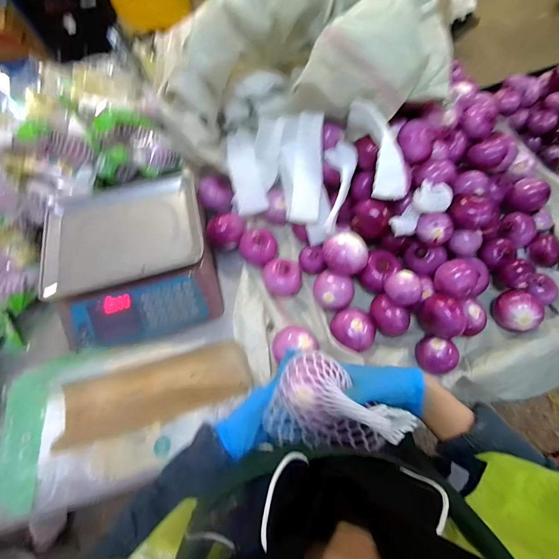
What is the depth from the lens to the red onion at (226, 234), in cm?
76.1
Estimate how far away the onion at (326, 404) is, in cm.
37.4
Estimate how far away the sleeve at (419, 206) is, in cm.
65.8
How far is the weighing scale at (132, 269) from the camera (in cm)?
71.8
